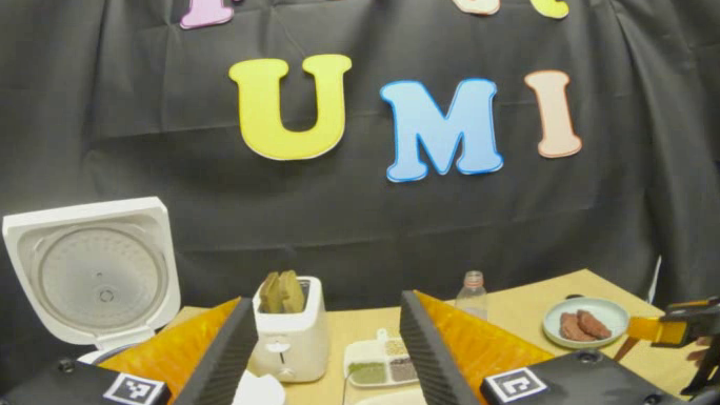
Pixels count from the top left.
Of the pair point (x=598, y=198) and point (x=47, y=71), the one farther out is point (x=598, y=198).
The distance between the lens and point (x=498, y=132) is 92 cm.
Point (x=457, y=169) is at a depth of 93 cm.
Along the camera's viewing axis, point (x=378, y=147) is 92 cm out.
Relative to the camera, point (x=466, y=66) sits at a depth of 90 cm.
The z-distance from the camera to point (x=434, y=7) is 86 cm.
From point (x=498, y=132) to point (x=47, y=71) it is 138 cm.
